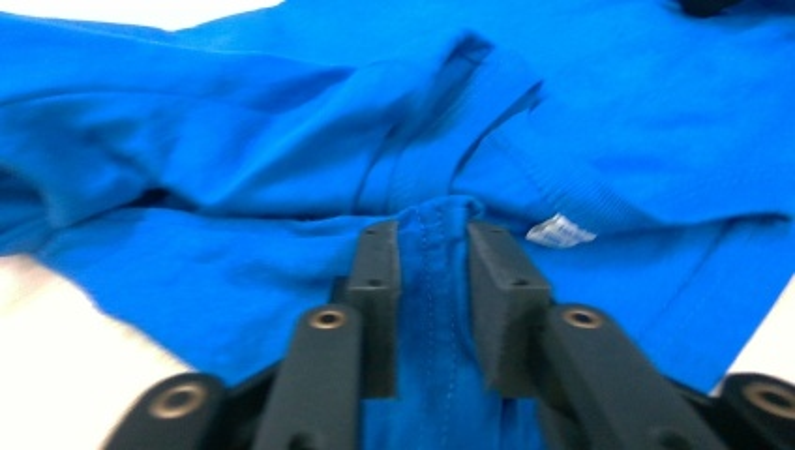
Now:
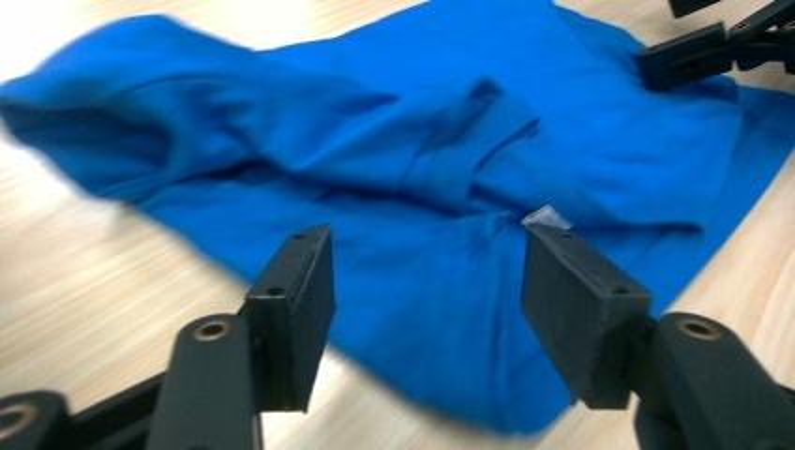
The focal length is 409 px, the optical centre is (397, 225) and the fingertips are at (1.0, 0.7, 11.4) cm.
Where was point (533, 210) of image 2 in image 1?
[541, 221]
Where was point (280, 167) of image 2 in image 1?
[189, 202]
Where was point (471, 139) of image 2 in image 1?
[450, 124]
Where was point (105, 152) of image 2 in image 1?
out of view
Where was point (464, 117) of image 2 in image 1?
[439, 92]
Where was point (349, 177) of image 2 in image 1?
[283, 203]
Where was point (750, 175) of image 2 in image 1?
out of view
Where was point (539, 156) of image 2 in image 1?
[541, 137]
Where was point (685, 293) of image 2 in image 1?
[772, 311]
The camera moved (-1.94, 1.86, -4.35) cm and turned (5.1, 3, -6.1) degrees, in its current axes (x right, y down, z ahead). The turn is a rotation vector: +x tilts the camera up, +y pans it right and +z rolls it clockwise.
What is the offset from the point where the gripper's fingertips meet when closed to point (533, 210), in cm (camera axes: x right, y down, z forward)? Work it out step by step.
In image 1: (541, 221)
Lens distortion: small
Without the rotation = (541, 221) rotated by (-5.1, -3, 6.1) degrees = (516, 271)
Disparity in y = 271 - 210 = 61 px
Pixels from centre = 271 - 225 = 46 px
Depth = (focal length × move down - pixels from centre × move ahead) / disparity = (409 × 1.86 - 46 × (-4.35)) / 61 = (760.74 - (-200.1)) / 61 = 960.84 / 61 = 15.8 cm
Right of the camera = (x - centre x) × depth / focal length = (533 - 397) × 15.8 / 409 = 5.3 cm
Down from the camera = (y - centre y) × depth / focal length = (210 - 225) × 15.8 / 409 = -0.6 cm
From the fingertips = (right, down, depth) - fingertips = (5.3, -0.6, 15.8) - (1.0, 0.7, 11.4) = (4.3, -1.3, 4.4) cm
Would the fingertips close on that exact spot? no
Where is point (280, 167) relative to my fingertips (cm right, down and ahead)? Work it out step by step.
In image 1: (189, 202)
Lens distortion: small
Without the rotation = (189, 202) rotated by (-5.1, -3, 6.1) degrees = (164, 215)
Disparity in x = 164 - 280 = -116 px
Pixels from centre = 164 - 397 = -233 px
Depth = (focal length × move right - pixels from centre × move ahead) / disparity = (409 × (-1.94) - (-233) × (-4.35)) / (-116) = (-793.46 - 1013.55) / (-116) = -1807.01 / (-116) = 15.6 cm
Right of the camera = (x - centre x) × depth / focal length = (280 - 397) × 15.6 / 409 = -4.5 cm
Down from the camera = (y - centre y) × depth / focal length = (167 - 225) × 15.6 / 409 = -2.2 cm
From the fingertips = (right, down, depth) - fingertips = (-4.5, -2.2, 15.6) - (1.0, 0.7, 11.4) = (-5.5, -2.9, 4.2) cm
Would the fingertips close on that exact spot? no
